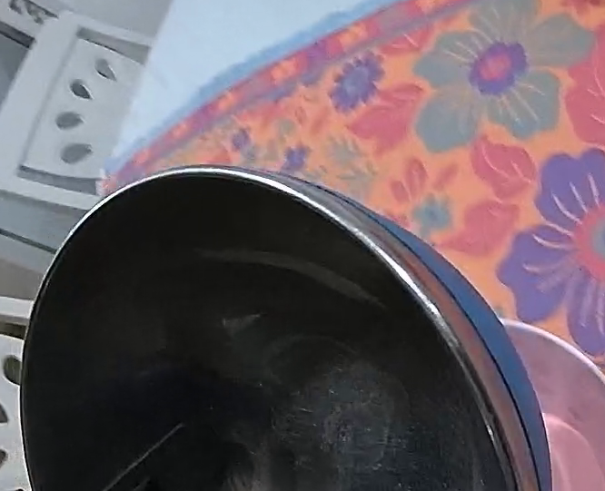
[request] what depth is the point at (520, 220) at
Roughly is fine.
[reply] 27 cm
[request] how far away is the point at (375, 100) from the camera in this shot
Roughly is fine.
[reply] 39 cm
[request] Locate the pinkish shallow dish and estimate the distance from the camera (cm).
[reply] (580, 436), 21 cm
